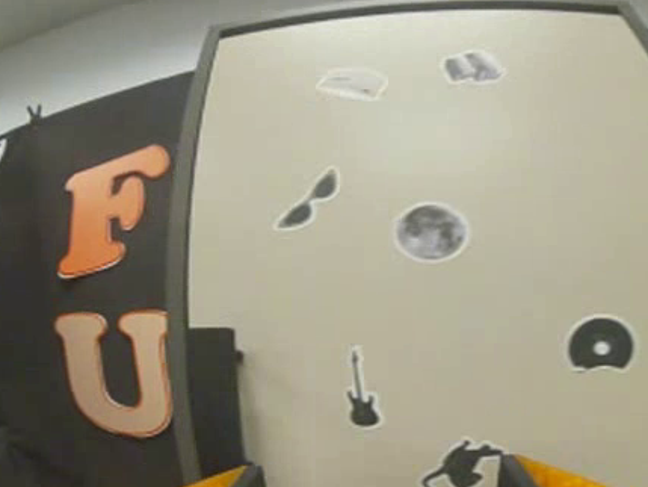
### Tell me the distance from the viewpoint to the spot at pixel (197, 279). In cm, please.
About 32.9 centimetres from the camera.

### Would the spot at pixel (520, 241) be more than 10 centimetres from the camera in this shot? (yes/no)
Yes

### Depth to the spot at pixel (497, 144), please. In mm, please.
Close to 315 millimetres.

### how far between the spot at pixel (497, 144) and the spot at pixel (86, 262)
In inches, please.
I'd say 32.9 inches.

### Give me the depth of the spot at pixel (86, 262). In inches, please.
That's 35.5 inches.

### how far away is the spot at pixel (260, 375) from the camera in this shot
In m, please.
0.302 metres, roughly.

